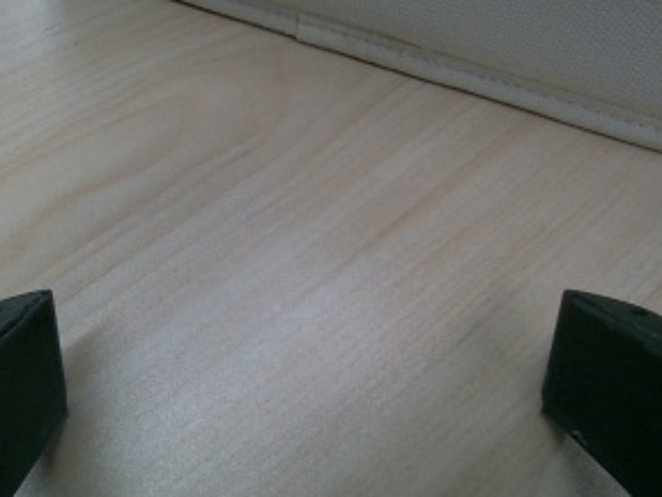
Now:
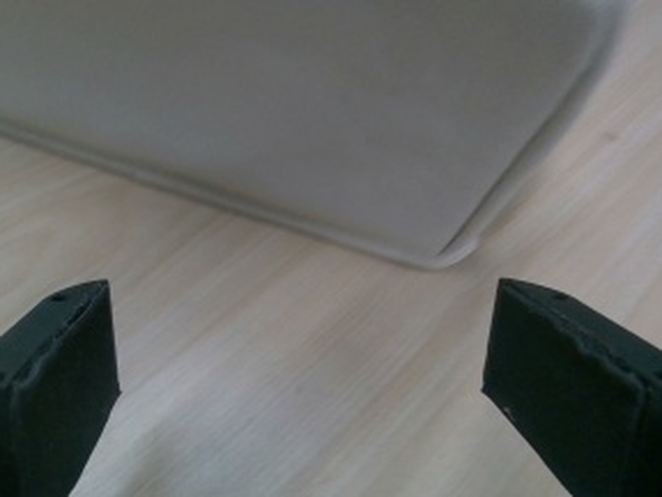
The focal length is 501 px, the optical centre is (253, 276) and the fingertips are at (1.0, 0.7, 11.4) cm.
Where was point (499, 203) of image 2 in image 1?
out of view
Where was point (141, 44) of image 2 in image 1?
out of view
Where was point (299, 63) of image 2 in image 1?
out of view
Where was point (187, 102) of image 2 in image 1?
out of view
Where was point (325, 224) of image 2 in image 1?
[551, 90]
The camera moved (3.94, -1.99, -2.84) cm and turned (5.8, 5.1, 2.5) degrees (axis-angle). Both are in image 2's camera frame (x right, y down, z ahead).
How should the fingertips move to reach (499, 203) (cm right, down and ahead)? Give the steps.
Match in image 1: out of view, so can't triangulate
Estimated depth ≈ 13.4 cm
Right of the camera = (x − centre x) × depth / focal length = (499 − 253) × 13.4 / 501 = 6.6 cm
Down from the camera = (y − centre y) × depth / focal length = (203 − 276) × 13.4 / 501 = -2.0 cm
From the fingertips = (right, down, depth) − fingertips = (6.6, -2.0, 13.4) − (1.0, 0.7, 11.4) = (5.6, -2.7, 2.0) cm
Is that point where the fingertips would close? no
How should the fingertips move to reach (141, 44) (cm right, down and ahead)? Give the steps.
Match in image 1: out of view, so can't triangulate
Estimated depth ≈ 13.4 cm
Right of the camera = (x − centre x) × depth / focal length = (141 − 253) × 13.4 / 501 = -3.0 cm
Down from the camera = (y − centre y) × depth / focal length = (44 − 276) × 13.4 / 501 = -6.2 cm
From the fingertips = (right, down, depth) − fingertips = (-3.0, -6.2, 13.4) − (1.0, 0.7, 11.4) = (-4.0, -6.9, 2.0) cm
Is that point where the fingertips would close? no
